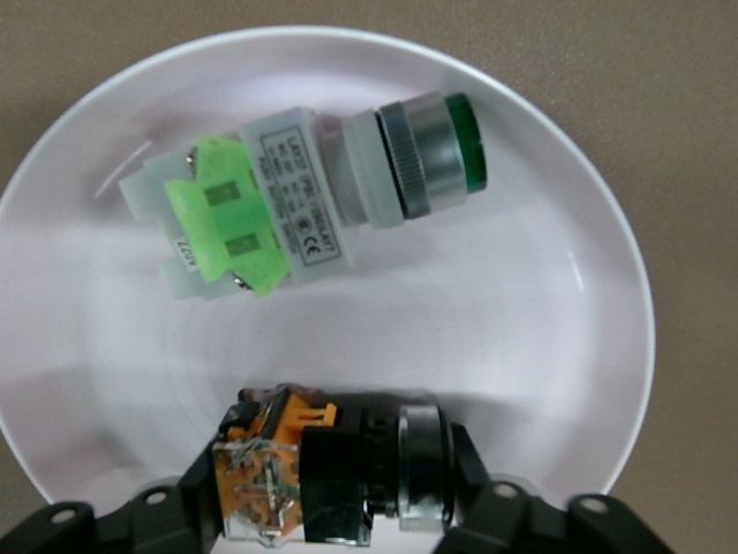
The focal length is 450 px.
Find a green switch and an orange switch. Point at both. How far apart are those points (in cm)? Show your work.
Green switch: at (301, 202), depth ≈ 9.7 cm
Orange switch: at (330, 472), depth ≈ 12.0 cm
Difference in the image plane ≈ 6.9 cm
Depth difference = 12.0 - 9.7 = 2.3 cm
Total distance = sqrt(difference in the image plane^2 + depth difference^2) = sqrt(6.9^2 + 2.3^2) = 7.3 cm
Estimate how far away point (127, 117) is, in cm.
10.8
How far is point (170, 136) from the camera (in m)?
0.12
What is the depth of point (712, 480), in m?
0.16
